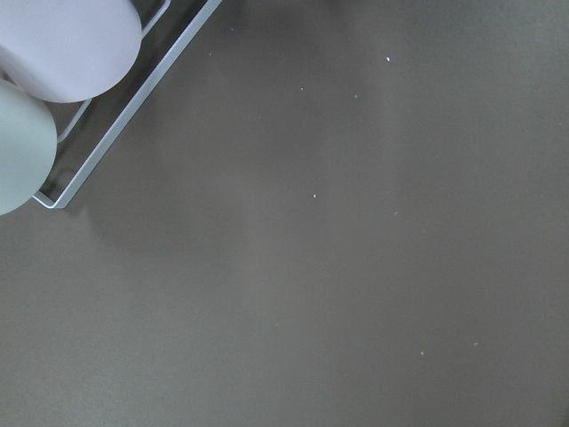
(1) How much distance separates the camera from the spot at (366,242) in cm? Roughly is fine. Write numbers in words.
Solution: Thirty centimetres.
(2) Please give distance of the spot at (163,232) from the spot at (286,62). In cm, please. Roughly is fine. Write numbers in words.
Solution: Fifteen centimetres.
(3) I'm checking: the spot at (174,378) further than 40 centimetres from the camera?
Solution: Nope.
